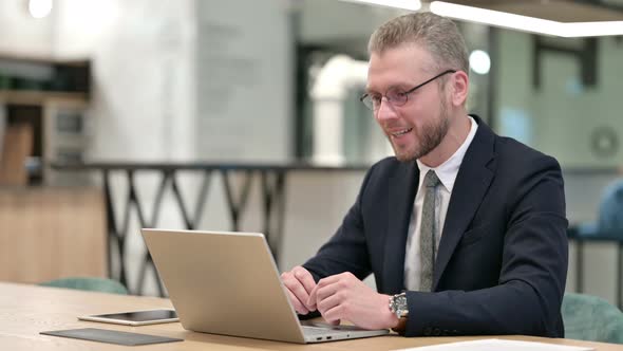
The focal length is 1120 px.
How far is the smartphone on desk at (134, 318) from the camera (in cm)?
224.2
